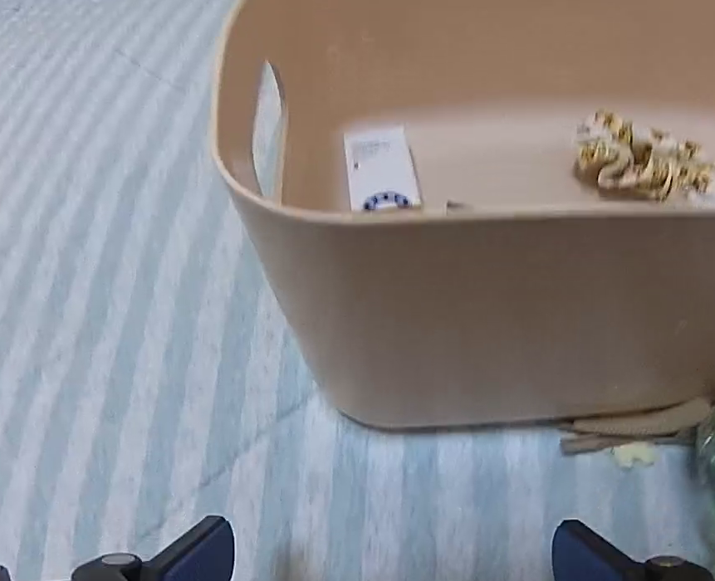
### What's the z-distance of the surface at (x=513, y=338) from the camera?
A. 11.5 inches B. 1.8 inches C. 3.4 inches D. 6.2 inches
D.

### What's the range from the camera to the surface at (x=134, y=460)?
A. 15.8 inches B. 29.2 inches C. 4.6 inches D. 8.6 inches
D.

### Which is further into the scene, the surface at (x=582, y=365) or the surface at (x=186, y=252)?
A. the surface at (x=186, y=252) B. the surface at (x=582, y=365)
A.

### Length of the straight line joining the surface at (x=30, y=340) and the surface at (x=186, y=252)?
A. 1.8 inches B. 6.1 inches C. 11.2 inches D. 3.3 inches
D.

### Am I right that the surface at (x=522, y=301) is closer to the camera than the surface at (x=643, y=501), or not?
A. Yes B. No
A.

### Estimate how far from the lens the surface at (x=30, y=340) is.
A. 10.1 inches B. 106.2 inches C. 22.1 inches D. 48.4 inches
A.

